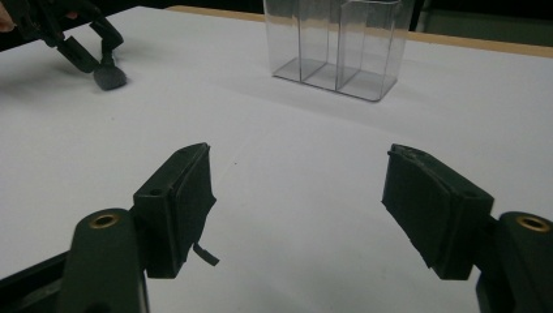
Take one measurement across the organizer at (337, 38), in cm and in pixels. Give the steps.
True span ≈ 13.1 cm
Opposite edges: (269, 50), (403, 50)
Apparent span = 403 - 269 = 134 px
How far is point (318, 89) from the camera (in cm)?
29.3
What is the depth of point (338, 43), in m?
0.25
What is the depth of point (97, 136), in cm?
26.4
